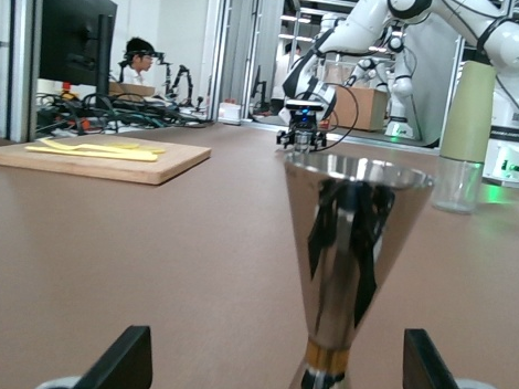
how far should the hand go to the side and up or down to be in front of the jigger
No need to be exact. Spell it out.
right by two centimetres and up by six centimetres

